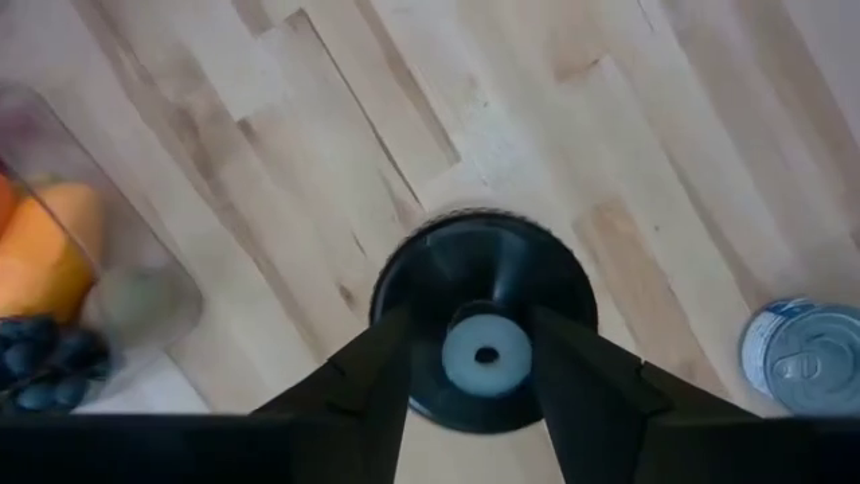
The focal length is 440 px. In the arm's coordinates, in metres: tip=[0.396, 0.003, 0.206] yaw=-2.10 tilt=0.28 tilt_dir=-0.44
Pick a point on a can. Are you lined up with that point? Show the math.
Can: pixel (801, 336)
Going straight down, the gripper lands at: (474, 322)
Error right in the picture ≈ 0.240 m
Error up in the picture ≈ -0.059 m
Picture right, in the arm's axes = (cos(yaw), sin(yaw)) = (cos(-2.10), sin(-2.10)) = (-0.505, -0.863)
Picture up, in the arm's axes = (-sin(yaw), cos(yaw)) = (0.863, -0.505)
Move = error right × picture right + error up × picture up = 0.240 × (-0.505, -0.863) + (-0.059) × (0.863, -0.505) = (-0.172, -0.177) m
New position = tip + move = (0.396, 0.003) + (-0.172, -0.177) = (0.224, -0.174) m
Length of the move = √((-0.172)² + (-0.177)²) = 0.247 m
Lined up (within 0.02 m)? 0.247 ≥ 0.02, so no
